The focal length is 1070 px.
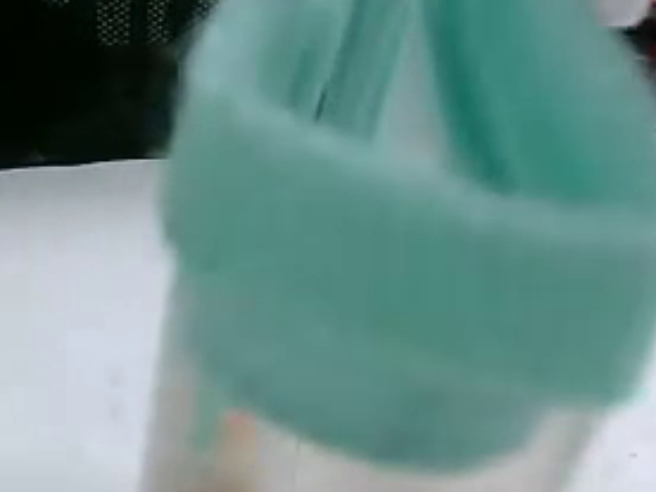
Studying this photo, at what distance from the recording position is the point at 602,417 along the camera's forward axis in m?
0.370

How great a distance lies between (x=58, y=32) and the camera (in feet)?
1.914

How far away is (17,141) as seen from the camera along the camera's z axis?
62.3 cm

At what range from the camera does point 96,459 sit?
1.082 feet

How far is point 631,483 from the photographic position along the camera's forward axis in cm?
35.2

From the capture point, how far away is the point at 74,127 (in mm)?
625
